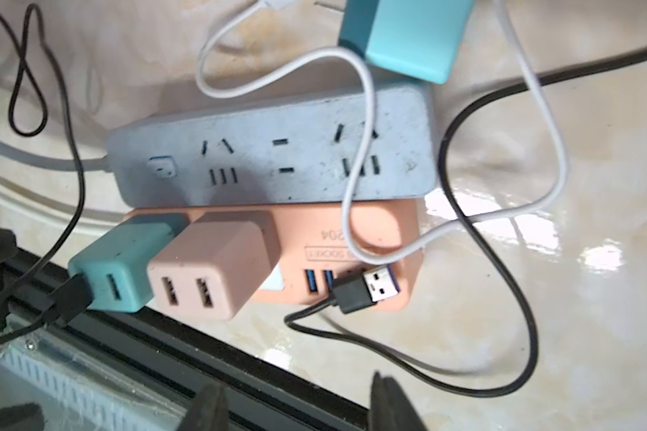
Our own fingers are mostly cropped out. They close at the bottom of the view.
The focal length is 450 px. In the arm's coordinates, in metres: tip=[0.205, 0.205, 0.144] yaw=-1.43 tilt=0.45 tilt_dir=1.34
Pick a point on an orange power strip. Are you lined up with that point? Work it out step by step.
Orange power strip: at (392, 217)
Going straight down, the gripper lands at: (409, 207)
Error right in the image ~ -0.006 m
Error up in the image ~ -0.004 m
Image right, in the arm's axes = (cos(yaw), sin(yaw)) = (cos(-1.43), sin(-1.43)) = (0.140, -0.990)
Image up, in the arm's axes = (-sin(yaw), cos(yaw)) = (0.990, 0.140)
Move = error right * image right + error up * image up = -0.006 * (0.140, -0.990) + (-0.004) * (0.990, 0.140) = (-0.005, 0.005) m
Target = tip + move = (0.205, 0.205) + (-0.005, 0.005) = (0.200, 0.210) m
Distance to move = sqrt((-0.005)**2 + 0.005**2) = 0.007 m
Lined up (within 0.02 m)? 0.007 < 0.02, so yes
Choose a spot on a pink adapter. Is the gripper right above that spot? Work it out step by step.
Pink adapter: at (217, 265)
Going straight down, the gripper lands at: (409, 207)
Error right in the image ~ -0.064 m
Error up in the image ~ -0.016 m
Image right, in the arm's axes = (cos(yaw), sin(yaw)) = (cos(-1.43), sin(-1.43)) = (0.140, -0.990)
Image up, in the arm's axes = (-sin(yaw), cos(yaw)) = (0.990, 0.140)
Move = error right * image right + error up * image up = -0.064 * (0.140, -0.990) + (-0.016) * (0.990, 0.140) = (-0.025, 0.061) m
Target = tip + move = (0.205, 0.205) + (-0.025, 0.061) = (0.180, 0.266) m
Distance to move = sqrt((-0.025)**2 + 0.061**2) = 0.066 m
Lined up (within 0.02 m)? 0.066 >= 0.02, so no
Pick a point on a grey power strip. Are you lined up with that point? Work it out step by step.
Grey power strip: at (272, 153)
Going straight down, the gripper lands at: (409, 207)
Error right in the image ~ -0.063 m
Error up in the image ~ 0.015 m
Image right, in the arm's axes = (cos(yaw), sin(yaw)) = (cos(-1.43), sin(-1.43)) = (0.140, -0.990)
Image up, in the arm's axes = (-sin(yaw), cos(yaw)) = (0.990, 0.140)
Move = error right * image right + error up * image up = -0.063 * (0.140, -0.990) + 0.015 * (0.990, 0.140) = (0.006, 0.064) m
Target = tip + move = (0.205, 0.205) + (0.006, 0.064) = (0.211, 0.269) m
Distance to move = sqrt(0.006**2 + 0.064**2) = 0.064 m
Lined up (within 0.02 m)? 0.064 >= 0.02, so no
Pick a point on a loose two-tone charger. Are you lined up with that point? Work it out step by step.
Loose two-tone charger: at (412, 7)
Going straight down, the gripper lands at: (409, 207)
Error right in the image ~ -0.003 m
Error up in the image ~ 0.075 m
Image right, in the arm's axes = (cos(yaw), sin(yaw)) = (cos(-1.43), sin(-1.43)) = (0.140, -0.990)
Image up, in the arm's axes = (-sin(yaw), cos(yaw)) = (0.990, 0.140)
Move = error right * image right + error up * image up = -0.003 * (0.140, -0.990) + 0.075 * (0.990, 0.140) = (0.074, 0.013) m
Target = tip + move = (0.205, 0.205) + (0.074, 0.013) = (0.279, 0.218) m
Distance to move = sqrt(0.074**2 + 0.013**2) = 0.075 m
Lined up (within 0.02 m)? 0.075 >= 0.02, so no
